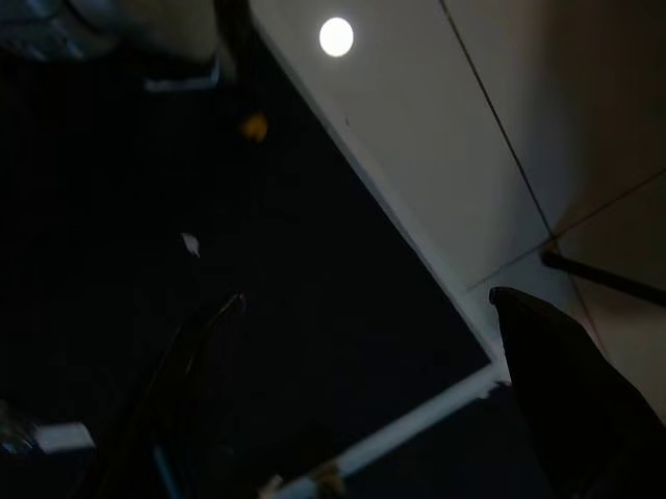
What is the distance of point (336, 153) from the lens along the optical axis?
67.7 cm

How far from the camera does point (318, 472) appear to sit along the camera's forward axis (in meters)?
0.81

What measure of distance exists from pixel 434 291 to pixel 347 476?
0.39 m

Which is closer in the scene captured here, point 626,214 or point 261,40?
point 261,40

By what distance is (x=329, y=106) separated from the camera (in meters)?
0.66

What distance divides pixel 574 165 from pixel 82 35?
2.679ft

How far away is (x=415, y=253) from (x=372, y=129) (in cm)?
22.7

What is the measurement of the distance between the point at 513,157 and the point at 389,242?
0.929 feet

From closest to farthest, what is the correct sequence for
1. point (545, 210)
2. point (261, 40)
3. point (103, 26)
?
point (103, 26)
point (261, 40)
point (545, 210)

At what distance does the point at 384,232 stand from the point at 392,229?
0.02m

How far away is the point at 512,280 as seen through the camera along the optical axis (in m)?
0.81

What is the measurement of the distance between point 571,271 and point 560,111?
308 millimetres

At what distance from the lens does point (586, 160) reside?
2.657ft

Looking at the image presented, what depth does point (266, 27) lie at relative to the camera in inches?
24.28

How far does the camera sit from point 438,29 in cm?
68.1

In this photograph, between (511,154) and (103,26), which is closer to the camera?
(103,26)

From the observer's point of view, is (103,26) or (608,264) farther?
(608,264)

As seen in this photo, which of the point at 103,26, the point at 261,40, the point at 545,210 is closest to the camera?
the point at 103,26

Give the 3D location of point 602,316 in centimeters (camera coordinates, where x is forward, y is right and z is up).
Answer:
(83.8, 53.3, -14.3)

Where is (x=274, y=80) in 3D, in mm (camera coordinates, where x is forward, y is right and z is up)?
(634, -89, 246)

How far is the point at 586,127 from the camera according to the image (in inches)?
31.80

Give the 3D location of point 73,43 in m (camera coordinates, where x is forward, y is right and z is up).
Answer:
(0.289, -0.178, 0.138)

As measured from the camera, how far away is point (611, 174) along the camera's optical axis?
2.704 feet
